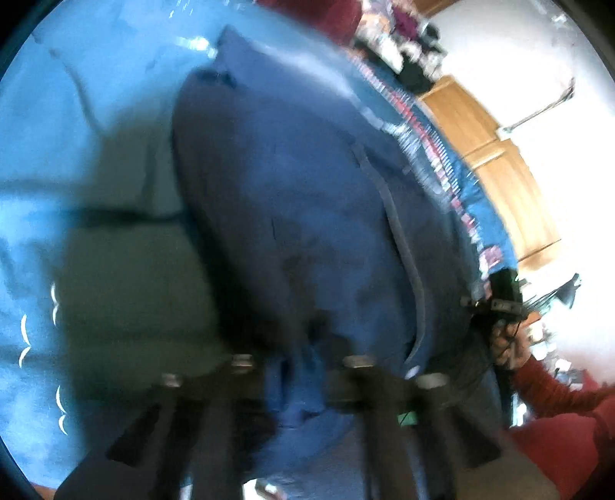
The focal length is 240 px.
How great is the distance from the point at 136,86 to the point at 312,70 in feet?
1.422

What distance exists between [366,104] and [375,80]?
0.648 metres

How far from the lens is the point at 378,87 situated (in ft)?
2.945

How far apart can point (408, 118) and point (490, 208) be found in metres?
0.560

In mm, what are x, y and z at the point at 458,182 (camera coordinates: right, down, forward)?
(656, -316, 825)

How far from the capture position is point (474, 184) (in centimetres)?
82.8

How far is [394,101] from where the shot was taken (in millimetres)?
928

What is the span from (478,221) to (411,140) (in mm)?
456

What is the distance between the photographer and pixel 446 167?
0.840 metres

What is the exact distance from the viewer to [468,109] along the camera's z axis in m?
1.105

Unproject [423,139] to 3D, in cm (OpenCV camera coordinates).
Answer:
(52.5, -51.8, 86.2)

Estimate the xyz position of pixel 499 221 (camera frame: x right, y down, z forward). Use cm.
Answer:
(88.9, -15.8, 80.7)

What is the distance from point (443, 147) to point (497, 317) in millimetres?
829

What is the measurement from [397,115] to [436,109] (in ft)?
3.013

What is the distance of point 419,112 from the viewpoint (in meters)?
1.033

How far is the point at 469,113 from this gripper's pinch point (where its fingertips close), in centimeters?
180.1

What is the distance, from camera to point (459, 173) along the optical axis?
2.712ft

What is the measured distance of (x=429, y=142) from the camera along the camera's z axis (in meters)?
0.863

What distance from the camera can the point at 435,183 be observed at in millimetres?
649
